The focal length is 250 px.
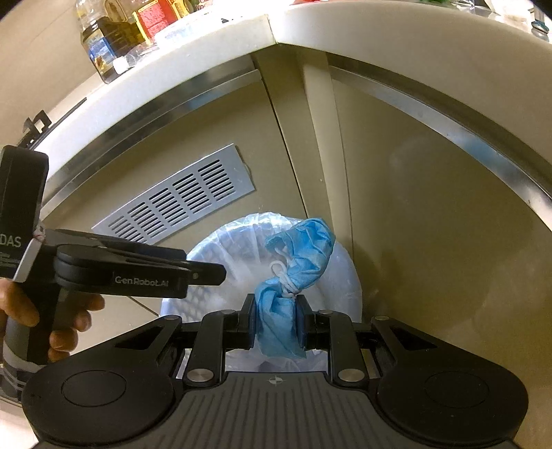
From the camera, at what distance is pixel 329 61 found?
18.6 cm

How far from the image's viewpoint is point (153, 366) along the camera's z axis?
0.056 m

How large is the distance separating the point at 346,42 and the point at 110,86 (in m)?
0.212

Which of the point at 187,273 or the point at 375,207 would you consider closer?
the point at 187,273

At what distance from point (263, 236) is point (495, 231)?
0.953 feet

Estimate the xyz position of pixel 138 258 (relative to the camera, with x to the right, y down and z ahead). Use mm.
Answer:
(-92, 13, 156)

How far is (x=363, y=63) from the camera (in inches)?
5.77

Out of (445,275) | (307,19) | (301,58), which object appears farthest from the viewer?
(301,58)

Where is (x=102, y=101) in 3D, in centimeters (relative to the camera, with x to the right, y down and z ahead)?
(-16.8, -13.3, 18.1)

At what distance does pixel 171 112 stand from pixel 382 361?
282 millimetres

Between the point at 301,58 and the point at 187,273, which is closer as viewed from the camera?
the point at 187,273

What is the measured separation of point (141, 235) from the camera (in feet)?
1.104

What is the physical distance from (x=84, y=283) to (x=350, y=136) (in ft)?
0.830

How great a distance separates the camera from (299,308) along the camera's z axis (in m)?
0.113

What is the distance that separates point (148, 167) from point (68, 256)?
195 millimetres

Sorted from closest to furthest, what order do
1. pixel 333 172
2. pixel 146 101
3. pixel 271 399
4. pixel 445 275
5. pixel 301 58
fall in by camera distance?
pixel 271 399
pixel 445 275
pixel 146 101
pixel 301 58
pixel 333 172

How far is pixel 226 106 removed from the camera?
25.9 centimetres

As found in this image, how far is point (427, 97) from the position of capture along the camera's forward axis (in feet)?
0.357

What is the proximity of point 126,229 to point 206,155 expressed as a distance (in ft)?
0.515

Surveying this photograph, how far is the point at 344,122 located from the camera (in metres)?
0.231

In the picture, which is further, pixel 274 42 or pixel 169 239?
pixel 169 239

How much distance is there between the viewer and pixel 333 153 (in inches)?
11.95

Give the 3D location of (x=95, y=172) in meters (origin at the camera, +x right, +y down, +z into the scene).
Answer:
(-0.214, -0.079, 0.245)
